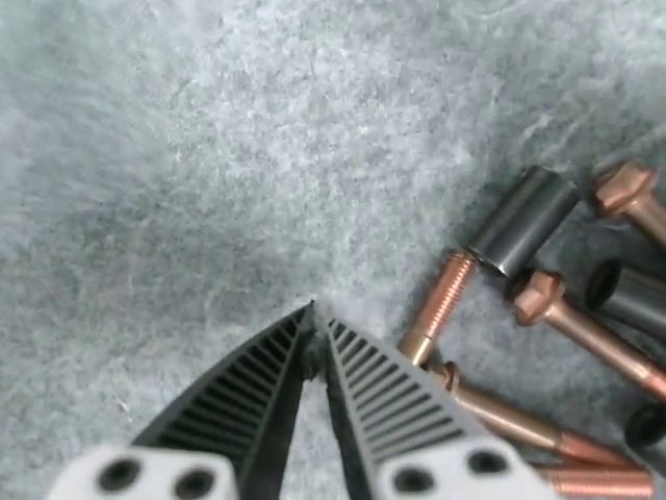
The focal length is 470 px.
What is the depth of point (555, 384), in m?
0.152
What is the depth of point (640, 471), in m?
0.137
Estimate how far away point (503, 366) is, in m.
0.154
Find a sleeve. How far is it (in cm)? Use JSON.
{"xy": [524, 219], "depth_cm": 14.1}
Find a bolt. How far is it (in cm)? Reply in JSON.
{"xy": [437, 306], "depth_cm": 14.9}
